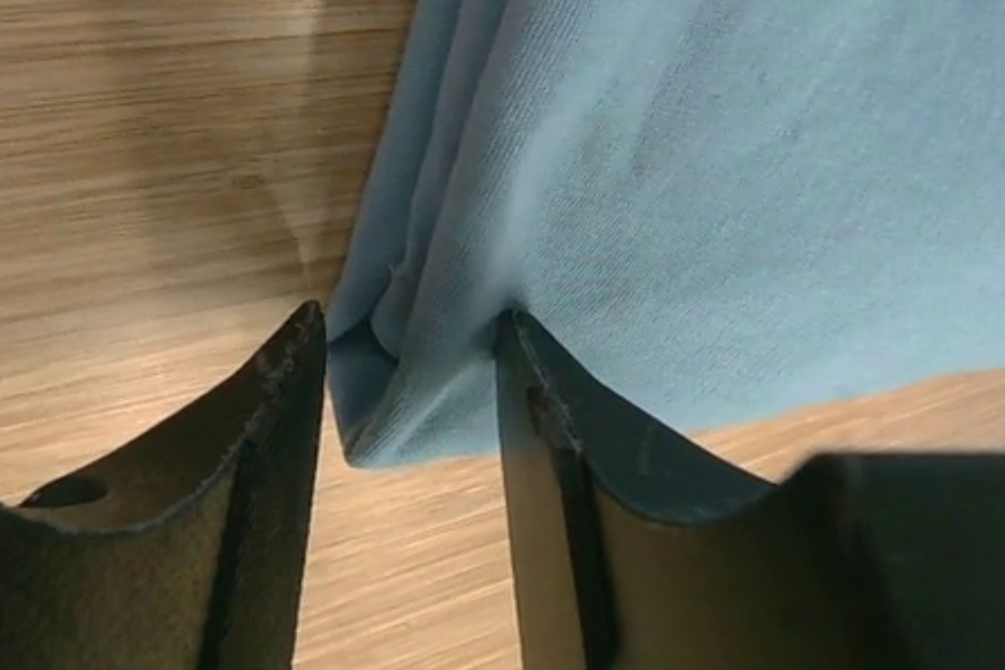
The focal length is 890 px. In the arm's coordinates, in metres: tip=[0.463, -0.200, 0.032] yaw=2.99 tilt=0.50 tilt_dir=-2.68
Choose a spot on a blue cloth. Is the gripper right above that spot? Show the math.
Blue cloth: at (776, 100)
Spot straight below the gripper: (416, 319)
Offset right in the image ≈ 0.073 m
Offset up in the image ≈ 0.026 m
Image right, in the arm's axes = (cos(yaw), sin(yaw)) = (cos(2.99), sin(2.99)) = (-0.989, 0.151)
Image up, in the arm's axes = (-sin(yaw), cos(yaw)) = (-0.151, -0.989)
Move = offset right × image right + offset up × image up = 0.073 × (-0.989, 0.151) + 0.026 × (-0.151, -0.989) = (-0.076, -0.015) m
New position = tip + move = (0.463, -0.200) + (-0.076, -0.015) = (0.387, -0.215) m
Length of the move = √((-0.076)² + (-0.015)²) = 0.077 m
Lined up (within 0.02 m)? 0.077 ≥ 0.02, so no
